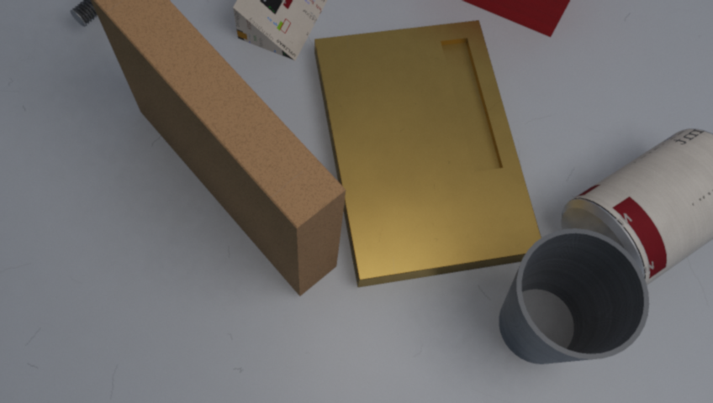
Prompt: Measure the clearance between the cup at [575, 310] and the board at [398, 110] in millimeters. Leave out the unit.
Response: 16

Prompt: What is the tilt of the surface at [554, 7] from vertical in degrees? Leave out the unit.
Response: 0

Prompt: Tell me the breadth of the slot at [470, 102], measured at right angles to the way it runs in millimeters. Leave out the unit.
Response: 22

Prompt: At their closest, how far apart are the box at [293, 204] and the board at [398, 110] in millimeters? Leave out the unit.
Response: 12

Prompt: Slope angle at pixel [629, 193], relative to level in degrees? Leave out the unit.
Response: 26

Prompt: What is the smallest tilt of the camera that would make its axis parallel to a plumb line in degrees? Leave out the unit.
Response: 22

